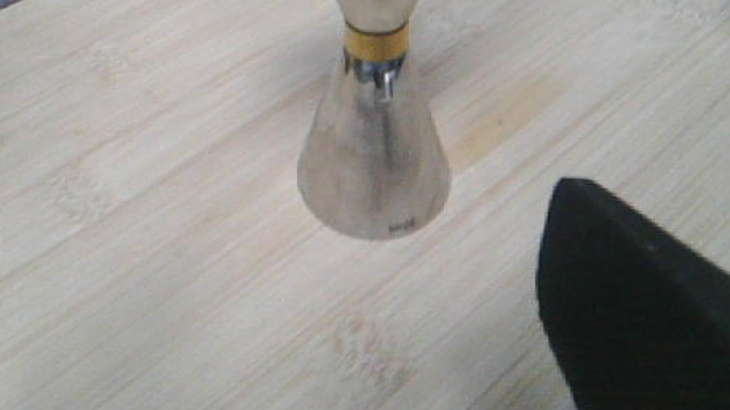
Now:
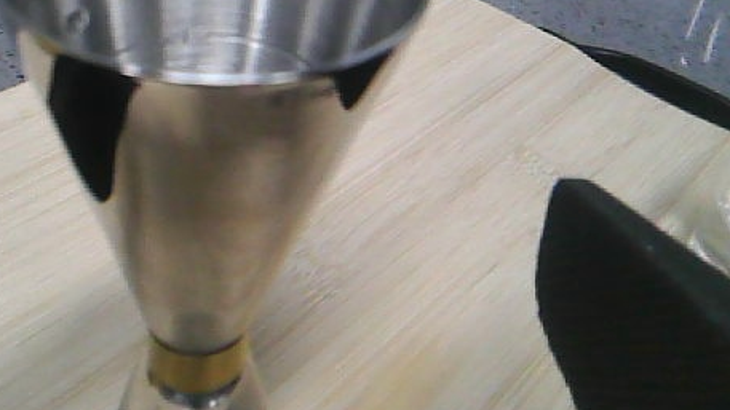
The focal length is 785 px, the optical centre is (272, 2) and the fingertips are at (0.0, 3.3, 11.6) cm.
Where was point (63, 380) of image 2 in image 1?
[279, 95]
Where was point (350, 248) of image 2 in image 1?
[484, 13]
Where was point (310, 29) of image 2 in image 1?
out of view
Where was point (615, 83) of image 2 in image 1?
out of view
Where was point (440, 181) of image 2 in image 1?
out of view
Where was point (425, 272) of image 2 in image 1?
[545, 28]
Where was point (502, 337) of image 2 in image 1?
[606, 68]
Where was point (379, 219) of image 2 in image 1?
out of view
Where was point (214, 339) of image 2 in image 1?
[386, 22]
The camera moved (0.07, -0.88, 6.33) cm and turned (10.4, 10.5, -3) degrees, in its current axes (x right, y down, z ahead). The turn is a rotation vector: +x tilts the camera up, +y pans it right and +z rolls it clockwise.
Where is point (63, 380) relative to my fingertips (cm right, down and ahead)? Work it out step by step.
In image 1: (279, 95)
Lens distortion: small
With the camera's turn undone = (279, 95) rotated by (-10.4, -10.5, 3) degrees = (122, 244)
Shift in y = 244 - 380 = -136 px
Pixels from centre = 244 - 2 = 242 px
Depth = (focal length × move down - pixels from centre × move ahead) / shift = (785 × (-0.88) - 242 × 6.33) / (-136) = (-690.8 - 1531.86) / (-136) = -2222.66 / (-136) = 16.3 cm
Right of the camera = (x - centre x) × depth / focal length = (63 - 272) × 16.3 / 785 = -4.3 cm
Down from the camera = (y - centre y) × depth / focal length = (380 - 2) × 16.3 / 785 = 7.8 cm
Offset = (right, down, depth) - fingertips = (-4.3, 7.8, 16.3) - (0.0, 3.3, 11.6) = (-4.3, 4.5, 4.7) cm
Between the fingers? no
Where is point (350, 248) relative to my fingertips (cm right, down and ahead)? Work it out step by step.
In image 1: (484, 13)
Lens distortion: small
With the camera's turn undone = (484, 13) rotated by (-10.4, -10.5, 3) degrees = (333, 162)
Shift in y = 162 - 248 = -86 px
Pixels from centre = 162 - 2 = 160 px
Depth = (focal length × move down - pixels from centre × move ahead) / shift = (785 × (-0.88) - 160 × 6.33) / (-86) = (-690.8 - 1012.8) / (-86) = -1703.6 / (-86) = 19.8 cm
Right of the camera = (x - centre x) × depth / focal length = (350 - 272) × 19.8 / 785 = 2.0 cm
Down from the camera = (y - centre y) × depth / focal length = (248 - 2) × 19.8 / 785 = 6.2 cm
Offset = (right, down, depth) - fingertips = (2.0, 6.2, 19.8) - (0.0, 3.3, 11.6) = (2.0, 2.9, 8.2) cm
Between the fingers? no
